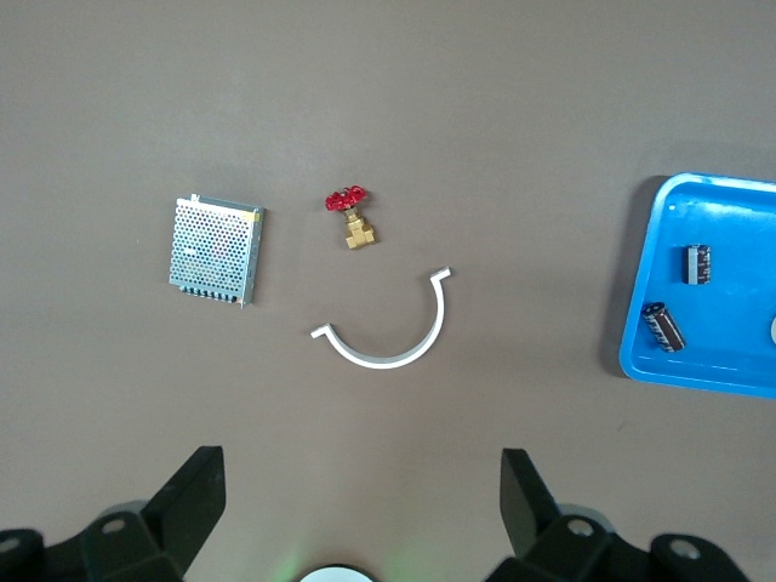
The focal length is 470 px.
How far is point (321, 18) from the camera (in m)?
0.567
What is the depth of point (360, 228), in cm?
58.9
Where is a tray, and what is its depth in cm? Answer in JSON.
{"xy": [643, 303], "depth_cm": 61.2}
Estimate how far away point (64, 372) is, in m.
0.671
